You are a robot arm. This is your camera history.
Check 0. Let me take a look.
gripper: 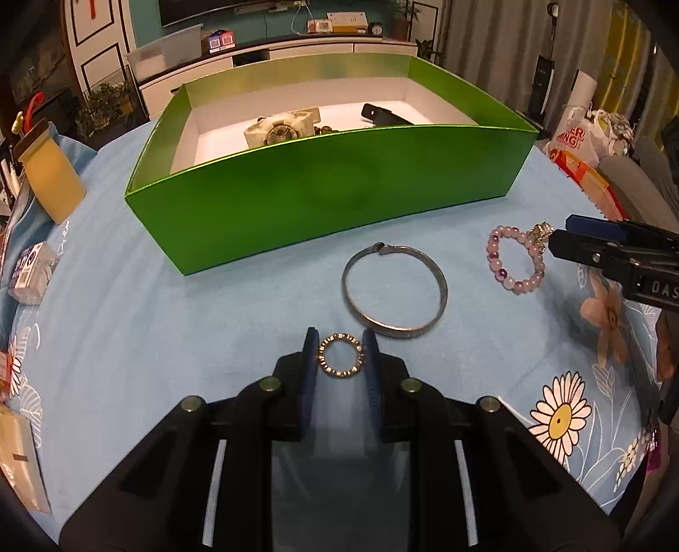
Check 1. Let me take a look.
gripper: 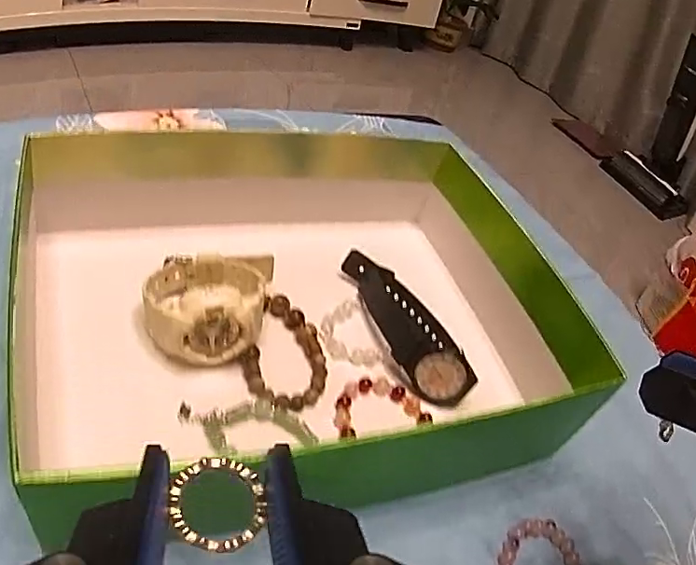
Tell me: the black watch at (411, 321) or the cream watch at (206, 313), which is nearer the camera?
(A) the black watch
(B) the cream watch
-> B
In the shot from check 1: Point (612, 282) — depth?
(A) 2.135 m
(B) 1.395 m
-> B
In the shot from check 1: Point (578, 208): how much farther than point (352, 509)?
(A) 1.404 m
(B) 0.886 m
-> A
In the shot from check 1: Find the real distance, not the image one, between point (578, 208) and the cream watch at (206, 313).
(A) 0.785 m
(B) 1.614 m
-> B
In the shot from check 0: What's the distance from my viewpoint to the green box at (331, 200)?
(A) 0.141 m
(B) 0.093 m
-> A
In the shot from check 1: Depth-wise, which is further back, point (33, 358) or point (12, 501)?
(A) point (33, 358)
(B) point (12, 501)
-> A
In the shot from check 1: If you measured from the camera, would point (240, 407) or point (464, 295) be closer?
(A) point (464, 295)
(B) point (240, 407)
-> B
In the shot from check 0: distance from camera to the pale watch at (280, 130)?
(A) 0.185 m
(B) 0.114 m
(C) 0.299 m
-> A
